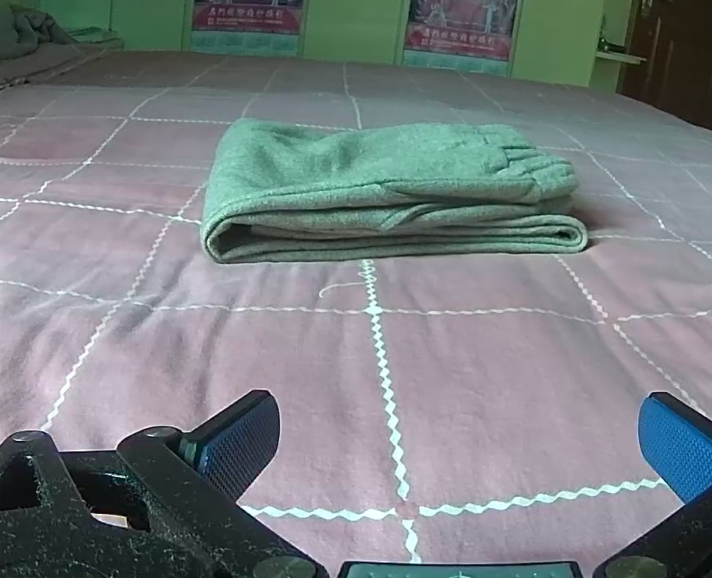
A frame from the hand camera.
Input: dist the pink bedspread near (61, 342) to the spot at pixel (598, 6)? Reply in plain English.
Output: Around 243.6 centimetres, point to point.
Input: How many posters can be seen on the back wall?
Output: There are two posters on the back wall.
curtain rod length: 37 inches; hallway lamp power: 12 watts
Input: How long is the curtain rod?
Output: The curtain rod is 37 inches long.
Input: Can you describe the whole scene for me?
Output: A folded piece of green fabric lies on a pinkish cover with white zigzag lines forming a grid. Two dark gripper fingers with blue pads reach in from the bottom corners. Behind the bed there is a green wall with printed posters and a dark brown door at the right.
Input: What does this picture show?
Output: It shows a gripper facing a neatly folded green cloth item on a bed in a room with green walls.
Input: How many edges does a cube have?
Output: A cube has twelve edges.
